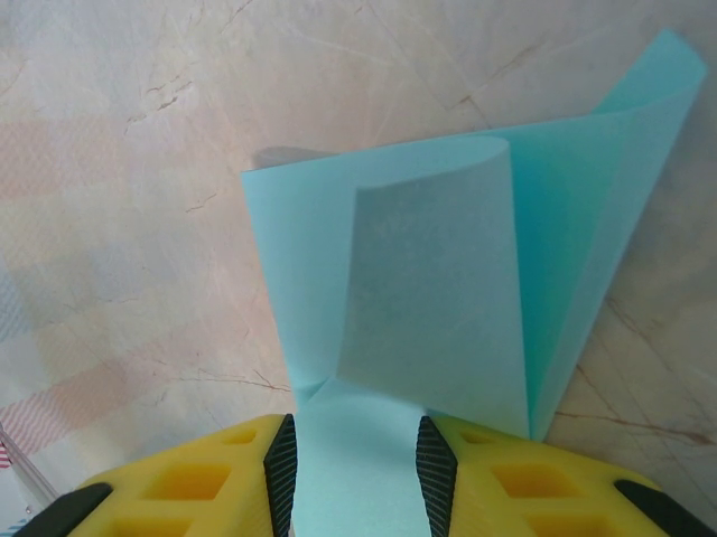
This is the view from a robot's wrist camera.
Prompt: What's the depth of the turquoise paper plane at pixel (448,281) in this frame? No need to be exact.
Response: 8cm

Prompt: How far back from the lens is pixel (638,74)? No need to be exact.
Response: 5cm

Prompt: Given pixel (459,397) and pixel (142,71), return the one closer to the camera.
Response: Pixel (459,397)

